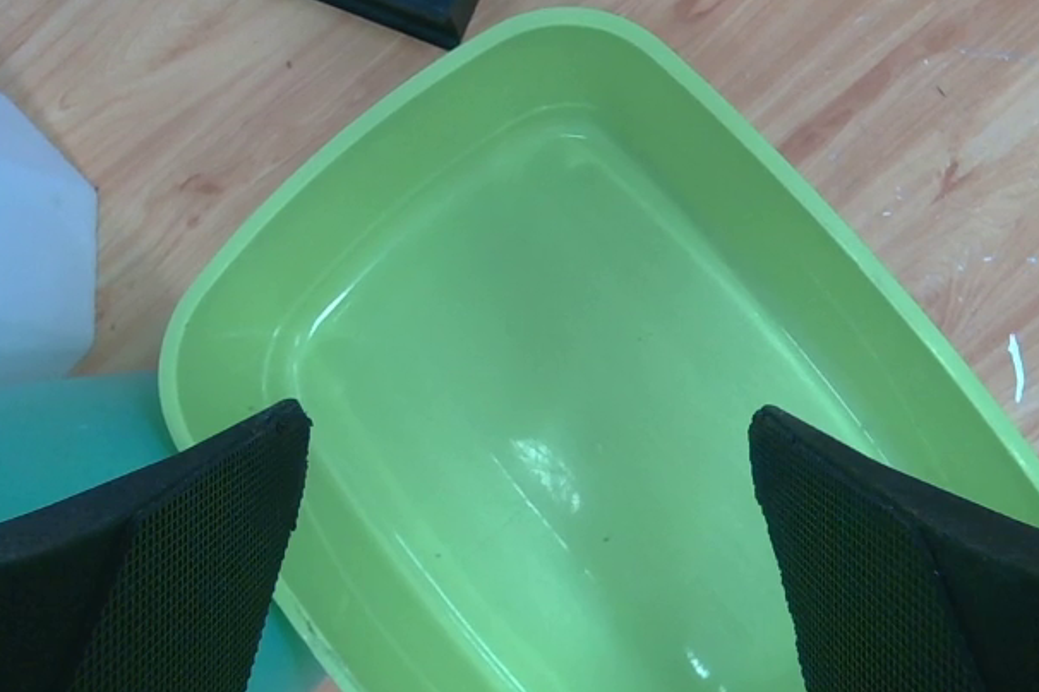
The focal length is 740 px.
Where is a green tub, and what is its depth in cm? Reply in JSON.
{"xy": [561, 247], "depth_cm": 39.1}
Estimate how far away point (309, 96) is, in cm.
40.9
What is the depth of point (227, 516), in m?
0.11
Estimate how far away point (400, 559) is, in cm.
38.8
